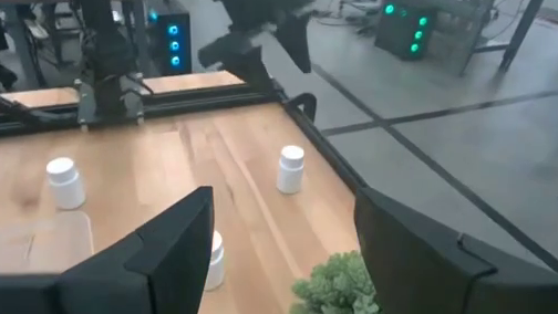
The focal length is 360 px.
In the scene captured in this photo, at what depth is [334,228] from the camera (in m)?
0.541

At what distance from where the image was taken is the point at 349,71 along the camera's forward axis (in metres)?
3.185

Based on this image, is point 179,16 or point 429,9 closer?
point 179,16

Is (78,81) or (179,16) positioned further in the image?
(179,16)

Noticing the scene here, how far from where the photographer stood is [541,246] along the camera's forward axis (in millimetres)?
1765

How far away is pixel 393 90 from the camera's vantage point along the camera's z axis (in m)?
2.950

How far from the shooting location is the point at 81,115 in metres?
0.667

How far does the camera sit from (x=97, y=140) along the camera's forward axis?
65.1cm

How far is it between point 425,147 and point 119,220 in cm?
216.4

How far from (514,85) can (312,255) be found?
3441mm

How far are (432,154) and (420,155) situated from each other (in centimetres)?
8.3

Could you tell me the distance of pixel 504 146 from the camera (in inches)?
95.80

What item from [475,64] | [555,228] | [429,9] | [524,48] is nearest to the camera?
[555,228]

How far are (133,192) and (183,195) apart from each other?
0.080 metres

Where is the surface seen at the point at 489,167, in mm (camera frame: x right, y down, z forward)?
(1248, 60, 2227)

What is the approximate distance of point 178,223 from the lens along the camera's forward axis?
0.247ft

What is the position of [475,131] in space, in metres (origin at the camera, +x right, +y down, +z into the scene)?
(1.340, -0.181, 2.552)

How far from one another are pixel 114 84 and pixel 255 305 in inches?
19.52

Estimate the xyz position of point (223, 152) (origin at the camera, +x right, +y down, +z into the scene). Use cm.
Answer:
(-10.5, -1.0, 66.0)

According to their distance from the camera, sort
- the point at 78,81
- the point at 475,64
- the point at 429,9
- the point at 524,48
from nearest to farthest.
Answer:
the point at 78,81 < the point at 429,9 < the point at 475,64 < the point at 524,48

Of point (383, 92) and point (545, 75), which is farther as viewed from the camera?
point (545, 75)

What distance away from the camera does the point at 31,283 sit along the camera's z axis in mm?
33

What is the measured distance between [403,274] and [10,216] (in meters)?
0.588
